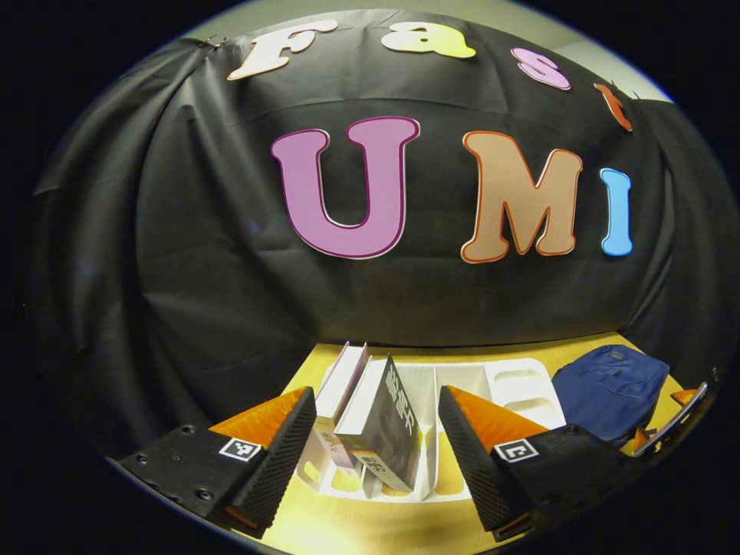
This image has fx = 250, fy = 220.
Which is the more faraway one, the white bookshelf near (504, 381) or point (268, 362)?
point (268, 362)
